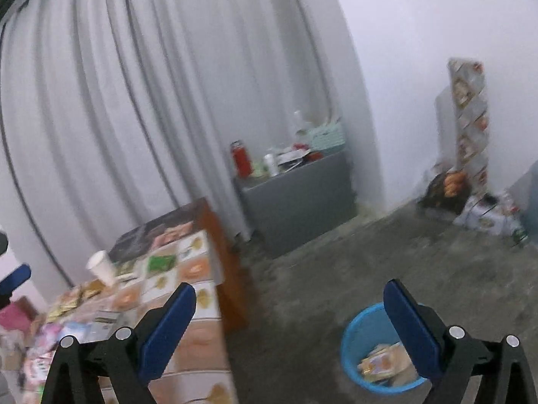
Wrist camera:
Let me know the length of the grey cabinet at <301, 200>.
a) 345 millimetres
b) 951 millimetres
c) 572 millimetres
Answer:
c) 572 millimetres
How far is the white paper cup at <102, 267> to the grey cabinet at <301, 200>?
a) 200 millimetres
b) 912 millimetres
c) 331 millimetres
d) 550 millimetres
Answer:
b) 912 millimetres
